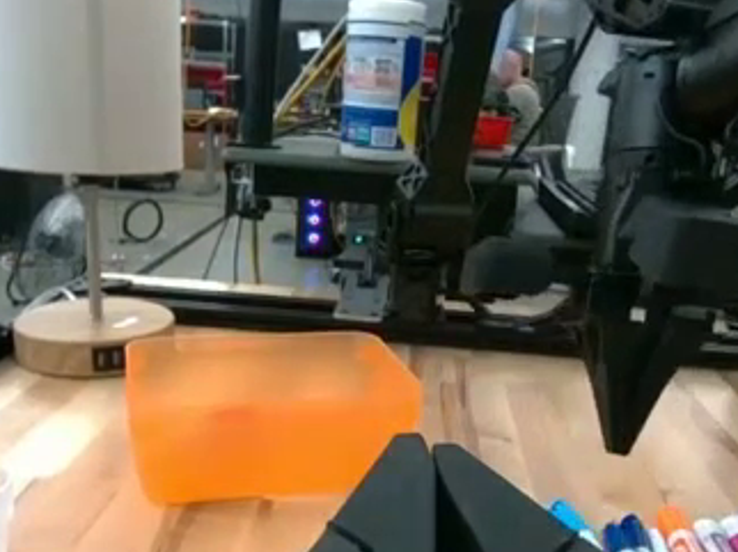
Am I, at my fingertips, closer than 15 centimeters to the blue marker at <636, 541>?
A. Yes
B. No
B
